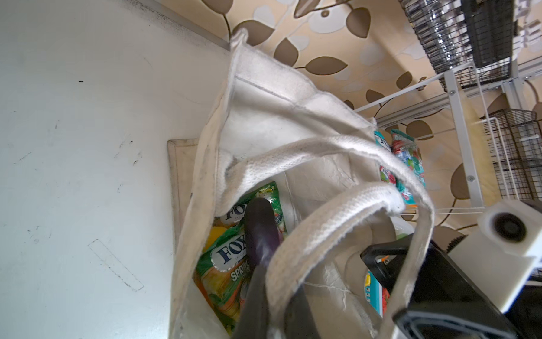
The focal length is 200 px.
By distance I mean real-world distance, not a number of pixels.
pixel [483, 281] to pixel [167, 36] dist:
21.3 in
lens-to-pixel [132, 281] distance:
11.7 in
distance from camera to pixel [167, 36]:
15.2 in
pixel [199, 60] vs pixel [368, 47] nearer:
Pixel [199, 60]
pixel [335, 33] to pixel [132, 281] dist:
23.2 in
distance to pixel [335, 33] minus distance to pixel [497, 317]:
12.5 in
